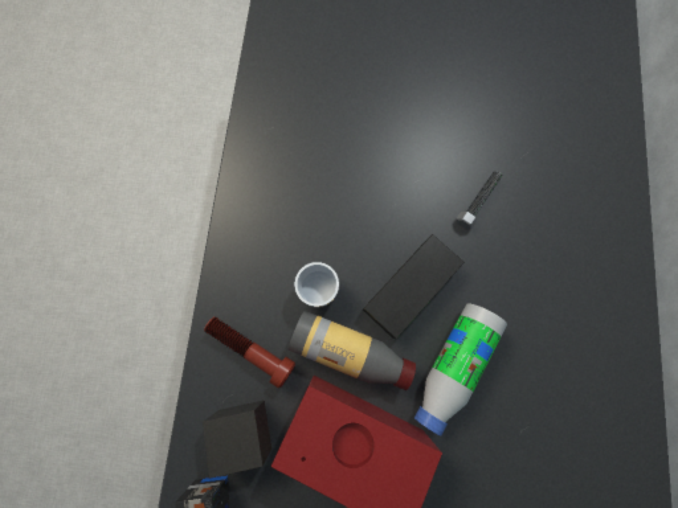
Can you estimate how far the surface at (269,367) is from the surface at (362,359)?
9.7 centimeters.
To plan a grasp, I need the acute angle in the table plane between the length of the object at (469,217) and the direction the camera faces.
33°.
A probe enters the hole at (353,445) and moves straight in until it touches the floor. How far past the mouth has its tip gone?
0.9 centimeters.
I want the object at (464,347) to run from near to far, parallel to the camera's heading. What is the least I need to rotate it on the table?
29°.
